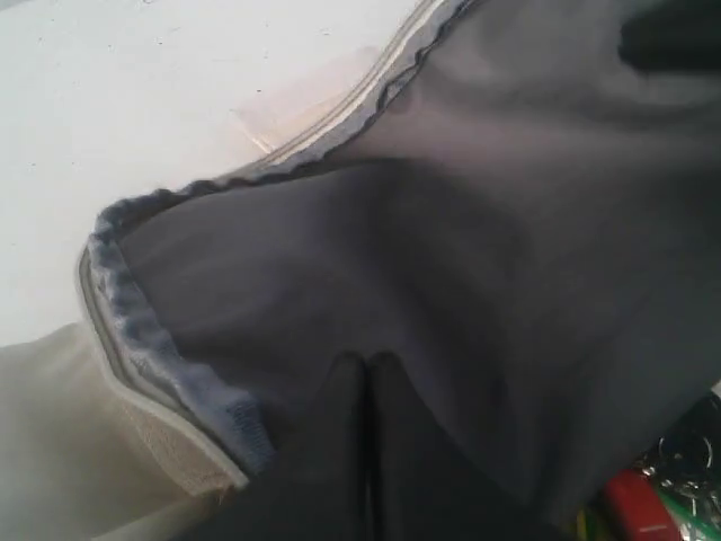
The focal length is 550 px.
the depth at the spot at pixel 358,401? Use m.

roughly 0.093 m

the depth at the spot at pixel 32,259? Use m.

roughly 0.291 m

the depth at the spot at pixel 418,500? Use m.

roughly 0.067 m

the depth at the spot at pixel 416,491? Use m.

roughly 0.069 m

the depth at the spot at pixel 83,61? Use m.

roughly 0.371 m

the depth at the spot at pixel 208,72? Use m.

roughly 0.375 m

